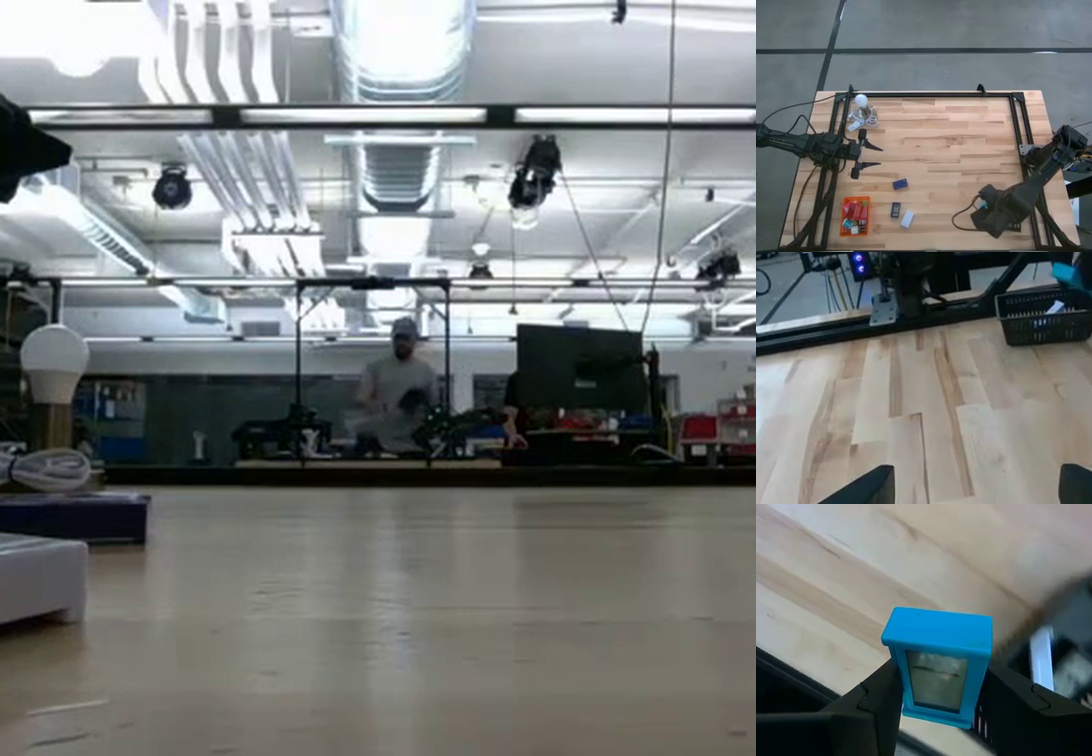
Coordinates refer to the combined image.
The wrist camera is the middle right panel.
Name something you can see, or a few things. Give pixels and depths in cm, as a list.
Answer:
- black tray (1047, 315): 56.3 cm

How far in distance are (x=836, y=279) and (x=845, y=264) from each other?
0.065 metres

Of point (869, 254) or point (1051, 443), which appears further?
point (869, 254)

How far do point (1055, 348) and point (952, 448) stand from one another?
0.266m

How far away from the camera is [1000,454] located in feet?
1.279

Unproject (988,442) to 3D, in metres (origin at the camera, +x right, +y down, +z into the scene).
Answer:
(0.072, 0.072, 0.410)

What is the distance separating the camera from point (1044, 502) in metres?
0.326

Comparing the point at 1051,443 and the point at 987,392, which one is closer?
the point at 1051,443

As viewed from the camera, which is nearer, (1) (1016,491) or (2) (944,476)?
(1) (1016,491)

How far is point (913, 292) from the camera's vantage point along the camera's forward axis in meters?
0.707

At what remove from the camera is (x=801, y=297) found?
398.0cm

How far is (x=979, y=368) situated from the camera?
1.834 feet

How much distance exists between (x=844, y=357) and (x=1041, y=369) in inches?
13.19

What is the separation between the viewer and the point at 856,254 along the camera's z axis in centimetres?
107.1

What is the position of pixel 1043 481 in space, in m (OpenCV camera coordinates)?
(0.114, 0.098, 0.347)

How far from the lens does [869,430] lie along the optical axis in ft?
1.527

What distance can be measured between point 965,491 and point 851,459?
0.468 ft

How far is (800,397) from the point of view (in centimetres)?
56.8
